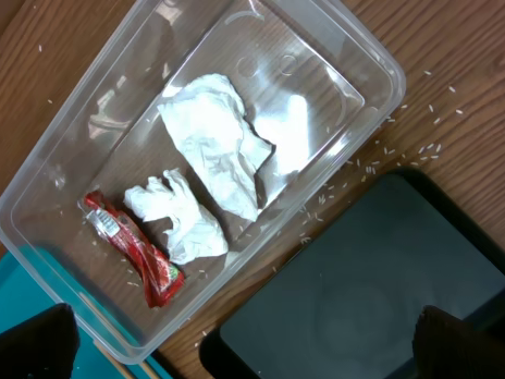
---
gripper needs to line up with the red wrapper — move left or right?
left

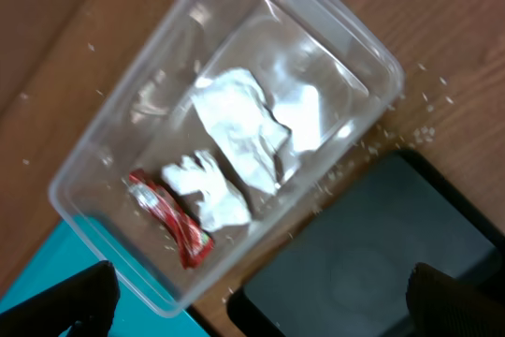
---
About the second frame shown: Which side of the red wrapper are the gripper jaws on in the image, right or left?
right

